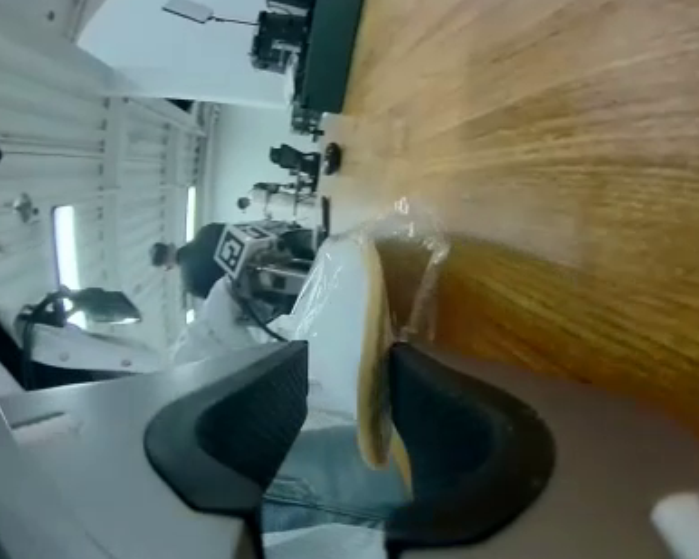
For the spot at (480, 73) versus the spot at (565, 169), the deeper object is the spot at (480, 73).
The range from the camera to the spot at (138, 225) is 321.1 cm.
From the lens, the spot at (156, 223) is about 373.2 cm away.
